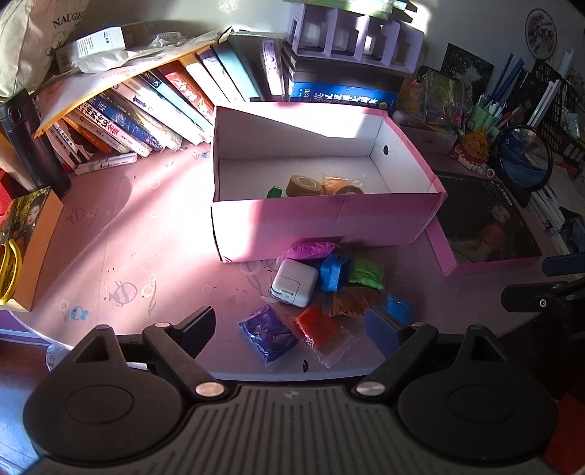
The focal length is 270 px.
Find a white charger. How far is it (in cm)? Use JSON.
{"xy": [293, 286], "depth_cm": 29.7}
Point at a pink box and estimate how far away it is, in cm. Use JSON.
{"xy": [263, 144], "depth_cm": 42.9}
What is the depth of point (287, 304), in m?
0.312
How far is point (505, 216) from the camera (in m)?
0.422
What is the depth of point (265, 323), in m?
0.283
